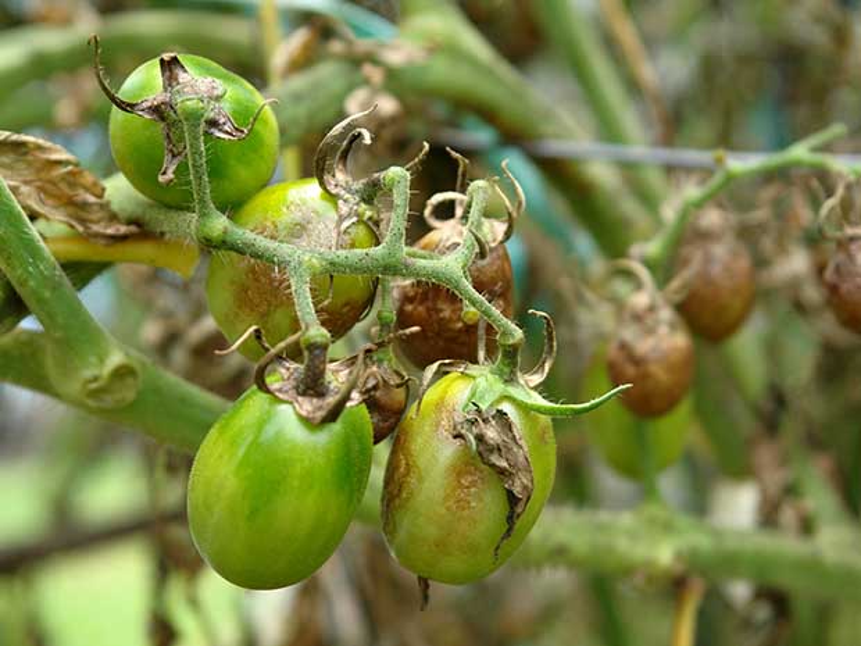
<question>What's the distance between the tomato stem located at (x=349, y=257) and the green tomato located at (x=457, y=488)? Say it as you would aloud.</question>
<answer>two inches</answer>
<question>Across, is the green tomato located at (x=457, y=488) bigger than 2 inches?</question>
<answer>no</answer>
<question>Determine whether the shriveled brown fruit located at (x=450, y=306) is narrower than 2 inches.</question>
<answer>yes</answer>
